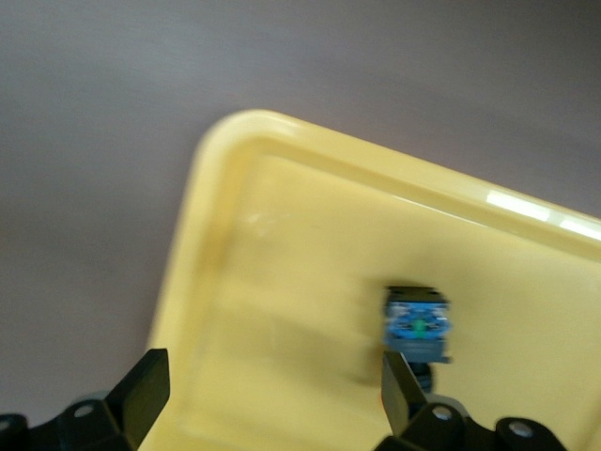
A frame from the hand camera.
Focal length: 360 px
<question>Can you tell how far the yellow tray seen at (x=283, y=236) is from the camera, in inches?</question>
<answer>9.5 inches.</answer>
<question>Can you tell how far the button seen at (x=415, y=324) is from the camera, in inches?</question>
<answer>8.6 inches.</answer>
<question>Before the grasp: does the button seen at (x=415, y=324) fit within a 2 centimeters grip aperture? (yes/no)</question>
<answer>No.</answer>
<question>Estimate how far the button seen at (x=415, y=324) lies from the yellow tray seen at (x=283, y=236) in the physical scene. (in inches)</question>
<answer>3.9 inches.</answer>
